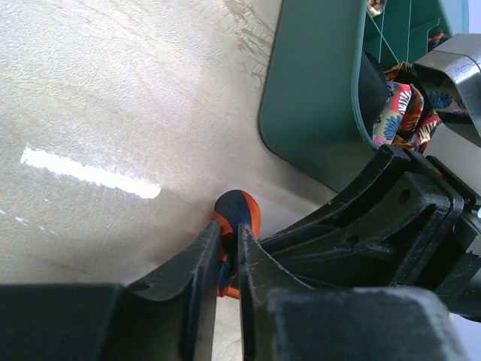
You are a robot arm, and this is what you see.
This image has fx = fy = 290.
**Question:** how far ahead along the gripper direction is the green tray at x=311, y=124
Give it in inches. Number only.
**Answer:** 2.7

